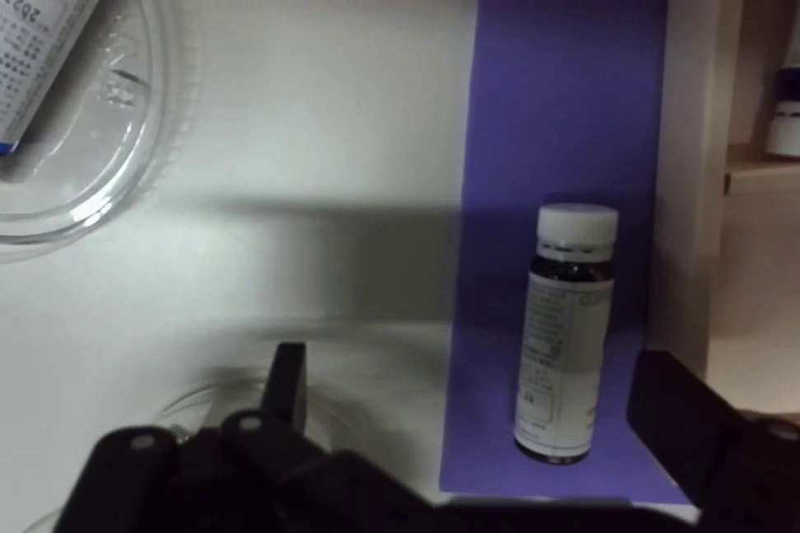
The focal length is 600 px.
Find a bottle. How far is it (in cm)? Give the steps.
Location: (564, 363)
Edge pixels: (551, 462), (579, 205)
Span in the image = √((579 − 551)² + (462 − 205)²) = 259 px
Real span ≈ 7.8 cm
Depth = focal length × real span / span in the image = 600 × 7.8 / 259 = 18.1 cm
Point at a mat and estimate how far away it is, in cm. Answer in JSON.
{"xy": [562, 99], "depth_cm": 17.7}
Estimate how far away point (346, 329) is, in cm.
20.1
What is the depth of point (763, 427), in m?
0.117
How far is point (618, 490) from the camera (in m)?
0.214
